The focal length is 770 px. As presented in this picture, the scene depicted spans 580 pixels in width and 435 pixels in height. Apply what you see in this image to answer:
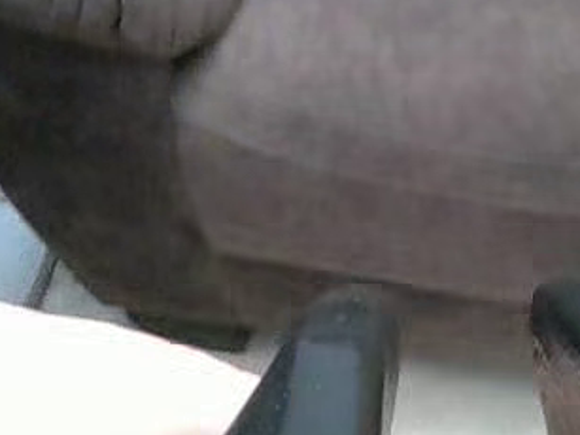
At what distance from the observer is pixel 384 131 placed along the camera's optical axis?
53.0cm

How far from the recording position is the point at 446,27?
549 mm

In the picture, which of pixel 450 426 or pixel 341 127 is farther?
pixel 450 426

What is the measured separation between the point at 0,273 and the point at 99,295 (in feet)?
0.797

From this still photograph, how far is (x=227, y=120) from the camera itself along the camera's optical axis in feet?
1.829

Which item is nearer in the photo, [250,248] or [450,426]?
[250,248]

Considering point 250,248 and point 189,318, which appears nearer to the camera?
point 250,248

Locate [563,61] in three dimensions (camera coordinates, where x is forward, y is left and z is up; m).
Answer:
(0.519, -0.192, 0.111)

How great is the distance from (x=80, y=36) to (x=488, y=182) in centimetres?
28.0

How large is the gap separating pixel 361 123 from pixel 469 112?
7.5 cm

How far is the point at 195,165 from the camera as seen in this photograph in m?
0.574

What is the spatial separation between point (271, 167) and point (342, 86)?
0.253ft

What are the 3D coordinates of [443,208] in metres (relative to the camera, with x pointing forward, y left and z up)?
(0.532, -0.108, 0.007)

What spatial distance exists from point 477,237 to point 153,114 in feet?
0.806

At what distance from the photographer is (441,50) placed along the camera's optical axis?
54.0 cm

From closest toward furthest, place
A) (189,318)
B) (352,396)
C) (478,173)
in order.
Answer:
1. (352,396)
2. (478,173)
3. (189,318)

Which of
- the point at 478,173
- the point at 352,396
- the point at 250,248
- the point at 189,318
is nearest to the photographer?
the point at 352,396

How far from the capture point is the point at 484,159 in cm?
51.3

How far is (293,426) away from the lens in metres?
0.065

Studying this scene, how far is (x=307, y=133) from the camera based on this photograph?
1.783 feet

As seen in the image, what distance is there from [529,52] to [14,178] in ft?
1.413

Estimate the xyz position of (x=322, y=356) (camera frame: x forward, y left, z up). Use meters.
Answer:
(0.073, -0.003, -0.013)

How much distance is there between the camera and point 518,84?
51.6cm
